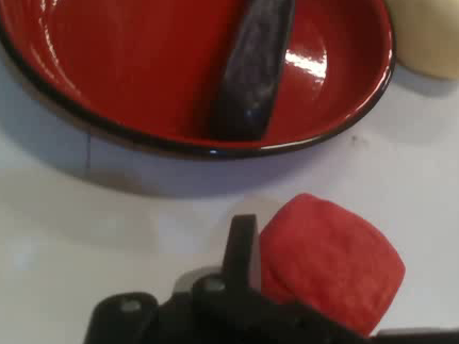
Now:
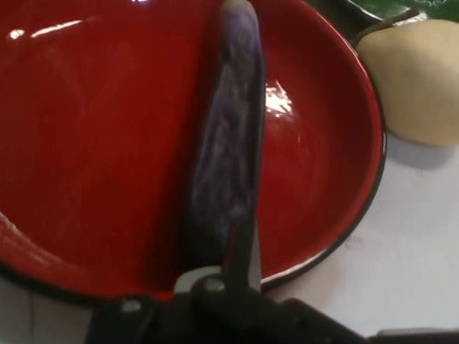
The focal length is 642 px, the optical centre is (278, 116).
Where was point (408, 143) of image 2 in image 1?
[416, 73]
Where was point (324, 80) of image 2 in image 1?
[347, 11]
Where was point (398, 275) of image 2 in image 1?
[394, 170]
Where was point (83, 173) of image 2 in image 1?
[136, 59]
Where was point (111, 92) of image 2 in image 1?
[163, 2]
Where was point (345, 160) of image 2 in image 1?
[358, 74]
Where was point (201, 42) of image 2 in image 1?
out of view
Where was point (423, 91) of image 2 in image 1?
[432, 21]
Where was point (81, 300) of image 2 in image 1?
[132, 135]
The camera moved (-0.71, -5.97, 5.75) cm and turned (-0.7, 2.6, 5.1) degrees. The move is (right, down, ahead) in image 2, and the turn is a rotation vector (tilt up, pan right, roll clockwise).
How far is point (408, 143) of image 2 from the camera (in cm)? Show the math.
Same point in image 1: (416, 73)
Lens distortion: small
With the camera's turn undone = (416, 73) rotated by (0.7, -2.6, -5.1) degrees = (381, 55)
Disparity in y = 55 - 143 = -88 px
Pixels from centre = 55 - 116 = -61 px
Depth = (focal length × move down - pixels from centre × move ahead) / disparity = (642 × (-5.97) - (-61) × 5.75) / (-88) = (-3832.74 - (-350.75)) / (-88) = -3481.99 / (-88) = 39.6 cm
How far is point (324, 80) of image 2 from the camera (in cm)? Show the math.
Same point in image 1: (347, 11)
Lens distortion: small
With the camera's turn undone = (347, 11) rotated by (0.7, -2.6, -5.1) degrees = (308, -1)
Disparity in y = -1 - 80 = -81 px
Pixels from centre = -1 - 116 = -117 px
Depth = (focal length × move down - pixels from centre × move ahead) / disparity = (642 × (-5.97) - (-117) × 5.75) / (-81) = (-3832.74 - (-672.75)) / (-81) = -3159.99 / (-81) = 39.0 cm
